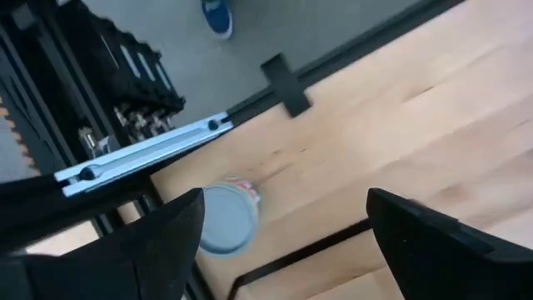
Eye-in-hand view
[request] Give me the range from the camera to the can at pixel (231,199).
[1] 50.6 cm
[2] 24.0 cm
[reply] 2
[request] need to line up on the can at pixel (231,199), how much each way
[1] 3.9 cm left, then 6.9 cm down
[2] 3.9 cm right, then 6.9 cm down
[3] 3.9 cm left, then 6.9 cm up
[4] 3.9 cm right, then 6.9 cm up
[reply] 1
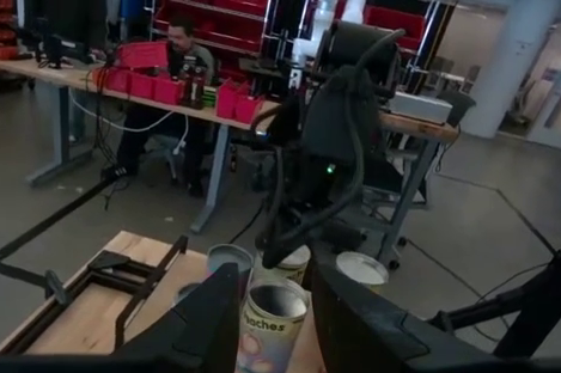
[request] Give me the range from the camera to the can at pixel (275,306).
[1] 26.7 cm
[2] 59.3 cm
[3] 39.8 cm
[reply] 3
